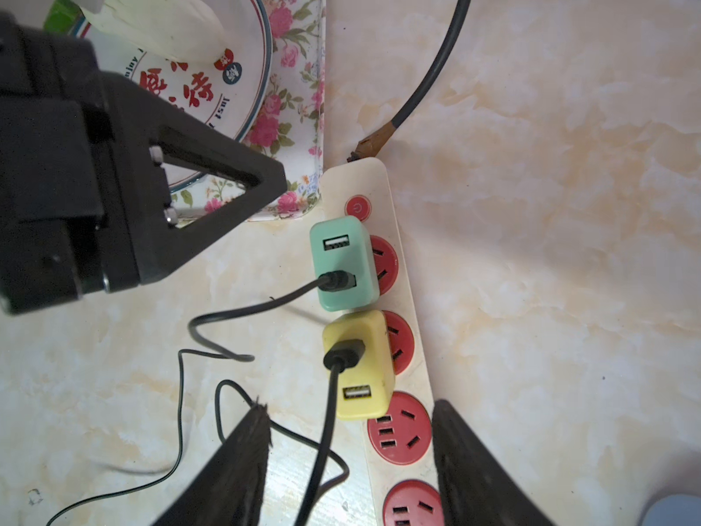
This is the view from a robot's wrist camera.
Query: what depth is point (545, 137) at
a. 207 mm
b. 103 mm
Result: a
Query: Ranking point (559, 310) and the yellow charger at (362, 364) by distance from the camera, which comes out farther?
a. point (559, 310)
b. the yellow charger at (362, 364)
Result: a
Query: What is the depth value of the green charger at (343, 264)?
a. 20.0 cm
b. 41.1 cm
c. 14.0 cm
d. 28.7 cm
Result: c
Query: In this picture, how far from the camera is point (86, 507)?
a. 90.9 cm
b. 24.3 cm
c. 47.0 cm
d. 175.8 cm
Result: b
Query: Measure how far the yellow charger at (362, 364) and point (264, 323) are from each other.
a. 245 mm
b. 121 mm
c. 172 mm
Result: b
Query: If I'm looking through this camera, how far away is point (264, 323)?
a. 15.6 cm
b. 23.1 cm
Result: b
